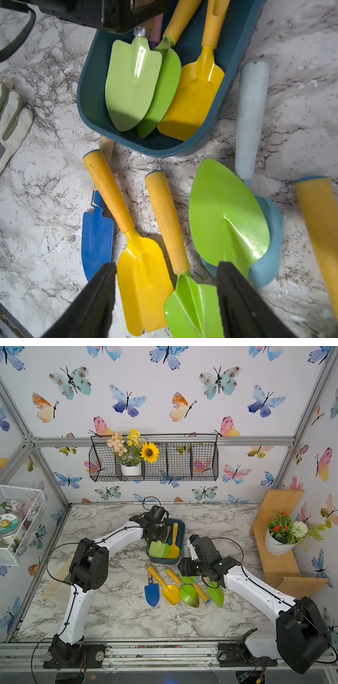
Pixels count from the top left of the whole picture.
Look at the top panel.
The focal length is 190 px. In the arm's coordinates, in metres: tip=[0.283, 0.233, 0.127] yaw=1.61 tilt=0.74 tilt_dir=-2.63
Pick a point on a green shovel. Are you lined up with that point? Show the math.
Green shovel: at (166, 219)
Spot straight below the gripper: (203, 240)
Gap right in the picture ≈ -0.034 m
Gap up in the picture ≈ 0.018 m
Picture right, in the arm's axes = (cos(yaw), sin(yaw)) = (cos(1.61), sin(1.61)) = (-0.039, 0.999)
Picture up, in the arm's axes = (-sin(yaw), cos(yaw)) = (-0.999, -0.039)
Move = gap right * picture right + gap up * picture up = -0.034 * (-0.039, 0.999) + 0.018 * (-0.999, -0.039) = (-0.017, -0.035) m
New position = tip + move = (0.283, 0.233) + (-0.017, -0.035) = (0.266, 0.198) m
Length of the move = sqrt((-0.017)^2 + (-0.035)^2) = 0.039 m
Lined up (within 0.02 m)? 0.039 >= 0.02, so no
